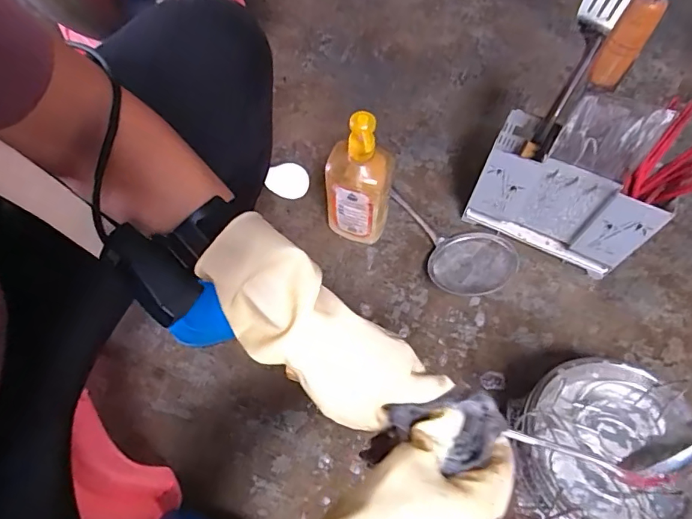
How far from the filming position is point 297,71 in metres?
0.964

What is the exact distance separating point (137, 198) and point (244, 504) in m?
0.474

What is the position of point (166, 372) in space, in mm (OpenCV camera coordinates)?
(-263, 166, 704)

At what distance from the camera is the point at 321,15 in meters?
1.053

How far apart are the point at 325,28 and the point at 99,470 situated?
919 millimetres

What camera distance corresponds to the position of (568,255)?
0.765m

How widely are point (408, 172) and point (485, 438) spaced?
58.7 cm

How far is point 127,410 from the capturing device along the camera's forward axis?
67.8cm

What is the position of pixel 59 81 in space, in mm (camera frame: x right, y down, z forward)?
(-169, -105, 284)

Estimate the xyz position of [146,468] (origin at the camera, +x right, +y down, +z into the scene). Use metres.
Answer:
(-0.245, 0.257, 0.589)

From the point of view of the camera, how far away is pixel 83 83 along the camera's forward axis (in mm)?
297

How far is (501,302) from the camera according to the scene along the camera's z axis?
0.758 m

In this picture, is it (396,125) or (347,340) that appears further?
(396,125)

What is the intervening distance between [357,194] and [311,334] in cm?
36.8

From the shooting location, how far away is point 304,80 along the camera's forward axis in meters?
0.952

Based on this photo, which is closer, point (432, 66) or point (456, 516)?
point (456, 516)

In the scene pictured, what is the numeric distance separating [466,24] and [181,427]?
0.946 metres

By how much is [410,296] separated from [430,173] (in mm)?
240

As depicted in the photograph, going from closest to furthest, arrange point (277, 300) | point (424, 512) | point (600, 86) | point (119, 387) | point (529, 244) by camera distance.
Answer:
1. point (424, 512)
2. point (277, 300)
3. point (600, 86)
4. point (119, 387)
5. point (529, 244)

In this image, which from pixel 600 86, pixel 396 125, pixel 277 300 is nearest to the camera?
pixel 277 300

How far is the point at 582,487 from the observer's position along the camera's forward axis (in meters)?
0.577

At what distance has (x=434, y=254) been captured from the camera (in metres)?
0.754

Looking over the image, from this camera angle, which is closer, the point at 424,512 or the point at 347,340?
the point at 424,512
